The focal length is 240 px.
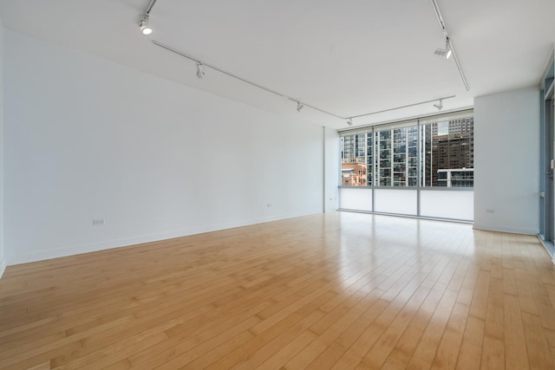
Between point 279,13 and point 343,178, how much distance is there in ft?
23.8

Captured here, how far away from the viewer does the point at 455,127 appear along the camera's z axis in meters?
6.69

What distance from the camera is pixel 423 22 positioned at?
2910mm

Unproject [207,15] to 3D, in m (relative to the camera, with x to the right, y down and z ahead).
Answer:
(-0.82, -1.99, 2.82)

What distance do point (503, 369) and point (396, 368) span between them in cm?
65

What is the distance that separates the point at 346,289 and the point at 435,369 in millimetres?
1099

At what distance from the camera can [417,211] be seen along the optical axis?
24.3 feet

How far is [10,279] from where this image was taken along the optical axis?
281 centimetres

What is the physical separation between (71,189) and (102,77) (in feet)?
6.11

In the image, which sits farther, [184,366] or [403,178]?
[403,178]

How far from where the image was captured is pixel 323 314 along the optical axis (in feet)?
6.81

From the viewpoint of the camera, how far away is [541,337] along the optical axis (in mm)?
1784

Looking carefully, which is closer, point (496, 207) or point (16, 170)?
point (16, 170)

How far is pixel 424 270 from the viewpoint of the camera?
3076 mm

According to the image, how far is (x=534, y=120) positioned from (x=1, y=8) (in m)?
8.76

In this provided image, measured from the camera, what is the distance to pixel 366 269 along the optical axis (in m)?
3.13

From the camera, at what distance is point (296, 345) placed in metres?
1.69

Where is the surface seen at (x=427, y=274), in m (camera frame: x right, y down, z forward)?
(1.84, 1.10, 2.97)

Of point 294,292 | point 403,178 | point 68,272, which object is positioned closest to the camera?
point 294,292

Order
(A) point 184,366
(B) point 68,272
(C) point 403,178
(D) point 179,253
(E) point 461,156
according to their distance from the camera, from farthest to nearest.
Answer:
(C) point 403,178, (E) point 461,156, (D) point 179,253, (B) point 68,272, (A) point 184,366

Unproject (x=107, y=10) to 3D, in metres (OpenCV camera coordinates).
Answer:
(-1.95, -2.00, 2.76)

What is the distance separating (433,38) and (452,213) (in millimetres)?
5372

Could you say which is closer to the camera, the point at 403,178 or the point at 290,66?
the point at 290,66
